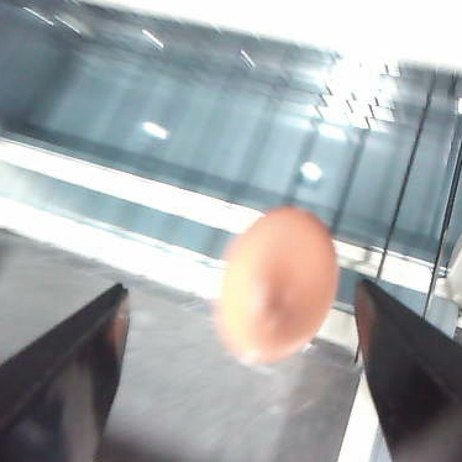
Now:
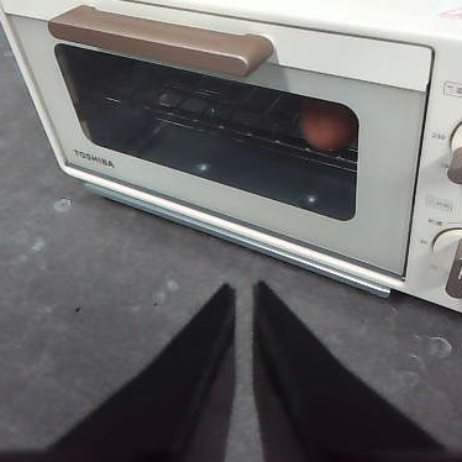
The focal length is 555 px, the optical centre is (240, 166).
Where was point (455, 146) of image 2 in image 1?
out of view
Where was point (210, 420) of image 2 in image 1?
on the gripper
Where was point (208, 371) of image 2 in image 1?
on the gripper
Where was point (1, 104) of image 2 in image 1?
out of view
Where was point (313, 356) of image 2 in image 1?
on the gripper
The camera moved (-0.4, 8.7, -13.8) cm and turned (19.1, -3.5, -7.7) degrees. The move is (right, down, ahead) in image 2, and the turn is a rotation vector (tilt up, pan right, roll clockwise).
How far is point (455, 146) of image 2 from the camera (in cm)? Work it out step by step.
Match in image 1: out of view, so can't triangulate
Depth ≈ 26.6 cm
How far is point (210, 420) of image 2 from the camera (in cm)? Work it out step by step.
Match in image 1: it moves with the camera, so can't triangulate
Depth ≈ 8.7 cm
